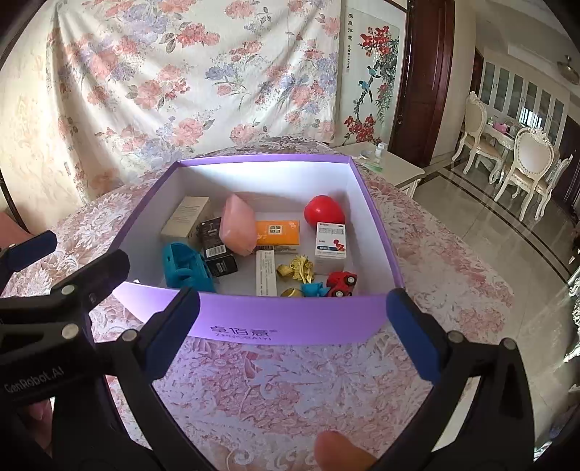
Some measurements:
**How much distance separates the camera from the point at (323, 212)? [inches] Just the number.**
13.0

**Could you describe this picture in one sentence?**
A purple bin with a white interior, holding small packages, toy-like figures and other items, sits on a floral-patterned surface in front of a robot's black gripper, with a doorway and ornate chairs in the background.

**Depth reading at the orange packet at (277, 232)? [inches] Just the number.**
12.8

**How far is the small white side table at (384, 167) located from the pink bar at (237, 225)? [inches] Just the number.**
39.4

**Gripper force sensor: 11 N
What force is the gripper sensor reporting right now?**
11 N

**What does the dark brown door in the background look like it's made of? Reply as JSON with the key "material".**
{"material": "wood"}

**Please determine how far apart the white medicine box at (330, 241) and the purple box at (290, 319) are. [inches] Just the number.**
5.5

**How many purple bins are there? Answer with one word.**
One

